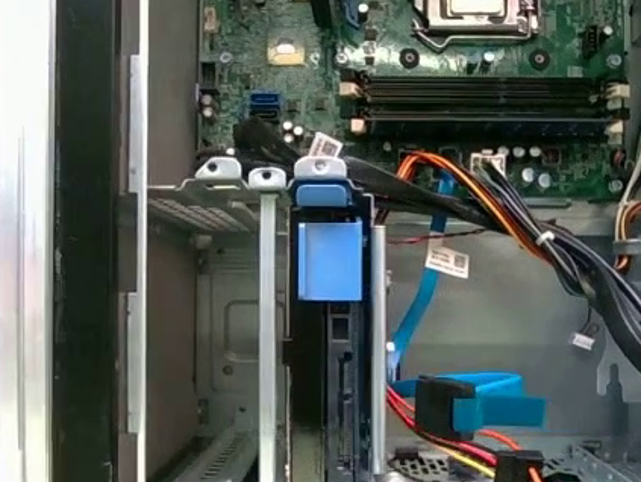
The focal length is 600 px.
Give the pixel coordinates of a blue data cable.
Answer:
(472, 402)

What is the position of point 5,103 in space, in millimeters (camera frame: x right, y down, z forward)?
(-189, -82, 379)

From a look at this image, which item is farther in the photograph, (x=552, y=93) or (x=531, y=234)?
(x=552, y=93)

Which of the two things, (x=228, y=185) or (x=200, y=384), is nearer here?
(x=228, y=185)

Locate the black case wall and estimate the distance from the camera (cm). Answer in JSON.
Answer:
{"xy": [87, 300], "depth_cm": 18.7}

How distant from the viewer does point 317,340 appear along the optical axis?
204mm

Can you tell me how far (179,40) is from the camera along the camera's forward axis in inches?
12.80

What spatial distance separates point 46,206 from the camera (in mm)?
371

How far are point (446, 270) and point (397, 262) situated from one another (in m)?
0.053

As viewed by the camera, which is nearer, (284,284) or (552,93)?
(284,284)

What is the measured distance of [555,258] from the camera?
0.907 ft

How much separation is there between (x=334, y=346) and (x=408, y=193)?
0.104 m

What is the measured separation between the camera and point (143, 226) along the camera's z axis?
19.5 centimetres

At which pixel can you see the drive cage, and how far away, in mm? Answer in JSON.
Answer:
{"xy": [264, 376], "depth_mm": 202}

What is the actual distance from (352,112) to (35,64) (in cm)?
19.8

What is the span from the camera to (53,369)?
18.6cm

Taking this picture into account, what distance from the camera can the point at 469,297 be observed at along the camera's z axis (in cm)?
35.5

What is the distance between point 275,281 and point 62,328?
0.068 meters

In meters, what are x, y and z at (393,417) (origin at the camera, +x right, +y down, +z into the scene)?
(0.043, 0.105, 0.347)

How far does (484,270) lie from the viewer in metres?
0.356
